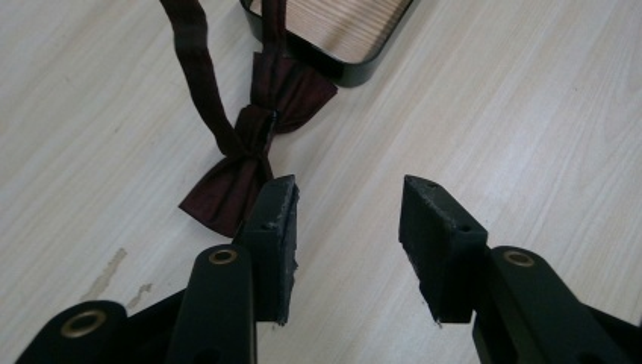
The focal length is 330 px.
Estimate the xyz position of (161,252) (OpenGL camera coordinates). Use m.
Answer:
(-0.098, -0.043, -0.200)

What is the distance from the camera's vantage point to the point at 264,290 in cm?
7.6

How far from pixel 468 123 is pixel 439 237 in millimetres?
168

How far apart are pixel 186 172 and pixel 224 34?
0.333 feet

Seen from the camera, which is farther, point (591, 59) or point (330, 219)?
point (591, 59)

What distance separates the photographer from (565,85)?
0.227m

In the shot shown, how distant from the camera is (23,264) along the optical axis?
0.650 ft

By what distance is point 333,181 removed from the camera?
0.692 feet

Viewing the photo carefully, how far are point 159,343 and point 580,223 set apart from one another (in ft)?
0.804

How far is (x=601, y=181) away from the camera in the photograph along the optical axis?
0.214 meters

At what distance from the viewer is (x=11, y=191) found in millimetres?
206

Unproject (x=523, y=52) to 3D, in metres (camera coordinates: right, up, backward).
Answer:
(0.144, 0.092, -0.232)

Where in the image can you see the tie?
(250, 152)

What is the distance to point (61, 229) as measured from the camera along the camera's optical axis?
20.2 centimetres

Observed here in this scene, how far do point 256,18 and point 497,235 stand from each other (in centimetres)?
20.5

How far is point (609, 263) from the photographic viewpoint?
0.668 feet

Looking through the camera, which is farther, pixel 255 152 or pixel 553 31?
pixel 553 31
